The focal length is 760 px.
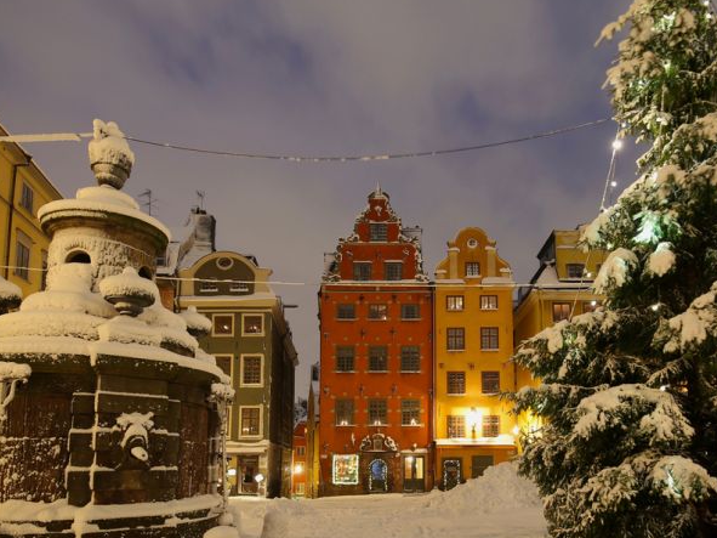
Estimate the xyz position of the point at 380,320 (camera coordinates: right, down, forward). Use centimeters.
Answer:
(125, 284, 4267)

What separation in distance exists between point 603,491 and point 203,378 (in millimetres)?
6265

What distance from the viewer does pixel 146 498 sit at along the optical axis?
10.7 m

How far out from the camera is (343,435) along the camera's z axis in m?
41.4

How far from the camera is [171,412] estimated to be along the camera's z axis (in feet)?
37.4

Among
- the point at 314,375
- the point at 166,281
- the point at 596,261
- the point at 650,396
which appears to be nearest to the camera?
the point at 650,396

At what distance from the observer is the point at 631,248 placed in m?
11.0

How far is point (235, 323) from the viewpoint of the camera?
137 feet

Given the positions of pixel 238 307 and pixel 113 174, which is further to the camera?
pixel 238 307

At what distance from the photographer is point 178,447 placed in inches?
454

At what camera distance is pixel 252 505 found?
2840 cm

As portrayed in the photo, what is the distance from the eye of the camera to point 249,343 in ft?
136

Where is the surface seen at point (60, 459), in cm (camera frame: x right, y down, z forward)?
(-402, 257, 1062)

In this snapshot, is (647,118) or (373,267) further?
(373,267)

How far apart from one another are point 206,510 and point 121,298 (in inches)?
138

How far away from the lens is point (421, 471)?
41.1 m

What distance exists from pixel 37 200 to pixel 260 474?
57.6ft

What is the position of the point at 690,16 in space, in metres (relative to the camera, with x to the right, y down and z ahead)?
(4.69, -3.56, 10.51)

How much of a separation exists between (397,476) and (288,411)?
14.3m

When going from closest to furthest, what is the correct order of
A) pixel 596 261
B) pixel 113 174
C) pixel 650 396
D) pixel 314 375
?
pixel 650 396 → pixel 113 174 → pixel 596 261 → pixel 314 375

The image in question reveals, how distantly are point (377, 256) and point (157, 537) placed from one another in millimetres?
32953

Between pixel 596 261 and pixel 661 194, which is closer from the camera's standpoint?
pixel 661 194

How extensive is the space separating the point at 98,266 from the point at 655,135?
8.81 metres
